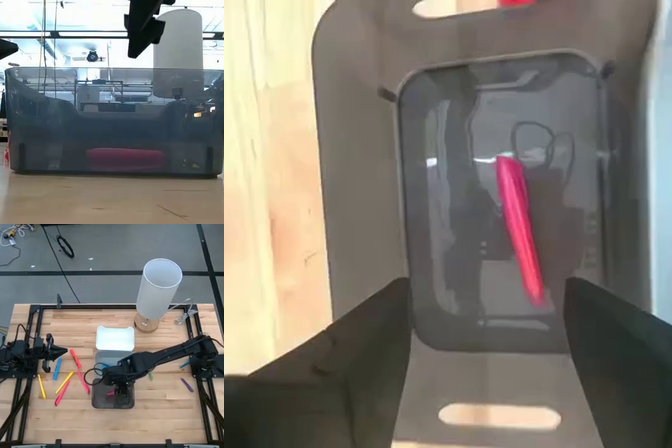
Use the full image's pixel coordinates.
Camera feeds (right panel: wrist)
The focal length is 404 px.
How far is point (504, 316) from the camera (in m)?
0.245
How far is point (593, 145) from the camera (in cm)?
22.6
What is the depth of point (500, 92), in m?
0.234
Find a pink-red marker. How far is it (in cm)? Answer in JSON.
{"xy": [518, 229], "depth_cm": 23.0}
